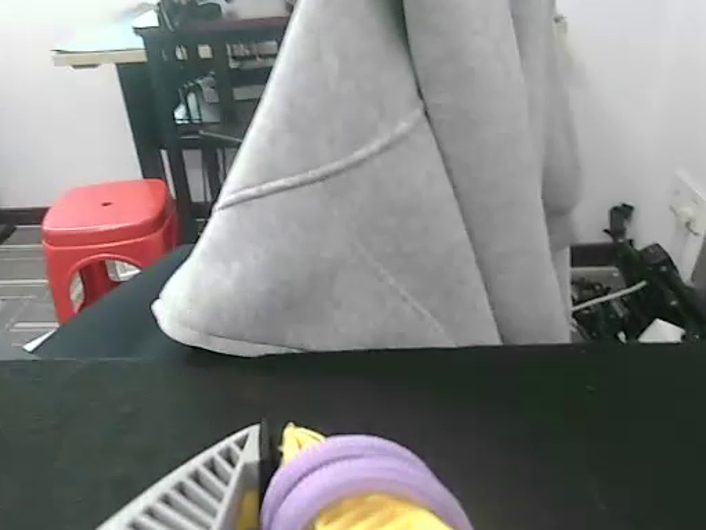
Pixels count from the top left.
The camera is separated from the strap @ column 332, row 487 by 10.9cm.
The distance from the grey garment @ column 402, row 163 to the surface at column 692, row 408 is 20.6cm.
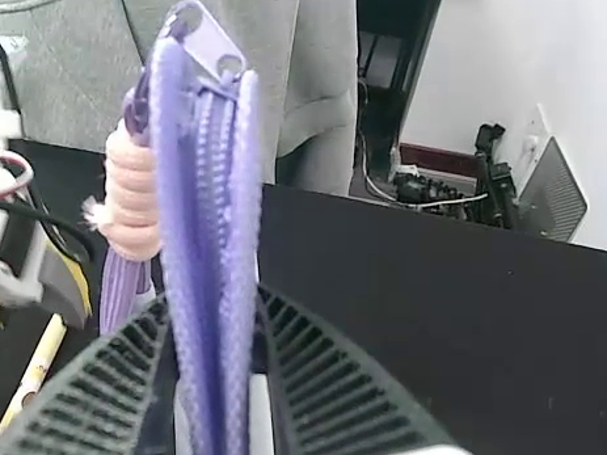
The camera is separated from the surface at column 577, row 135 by 94.7cm.
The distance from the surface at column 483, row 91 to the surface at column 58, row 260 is 112.8cm.
